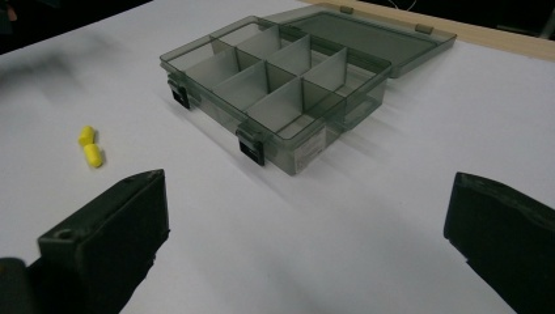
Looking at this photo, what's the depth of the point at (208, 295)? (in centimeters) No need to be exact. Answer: Roughly 17cm.
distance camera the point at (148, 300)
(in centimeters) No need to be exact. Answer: Its depth is about 17cm.
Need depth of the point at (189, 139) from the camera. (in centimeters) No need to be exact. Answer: It's roughly 27cm from the lens.
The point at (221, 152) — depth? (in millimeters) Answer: 252mm or so.
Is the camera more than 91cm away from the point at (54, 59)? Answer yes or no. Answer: No.
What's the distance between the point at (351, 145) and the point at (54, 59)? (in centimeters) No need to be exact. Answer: Roughly 48cm in a straight line.
